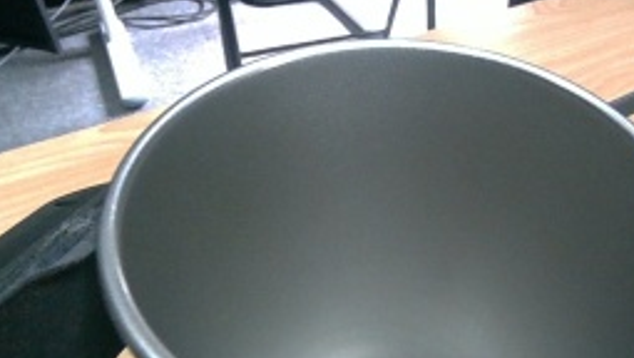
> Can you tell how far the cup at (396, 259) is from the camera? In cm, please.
12.9 centimeters
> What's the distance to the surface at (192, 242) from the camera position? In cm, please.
9.1 centimeters
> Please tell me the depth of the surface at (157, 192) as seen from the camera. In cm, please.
8.3 centimeters
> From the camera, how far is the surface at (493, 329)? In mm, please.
108 millimeters
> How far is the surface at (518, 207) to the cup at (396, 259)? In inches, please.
1.3 inches
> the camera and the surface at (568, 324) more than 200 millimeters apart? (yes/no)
No
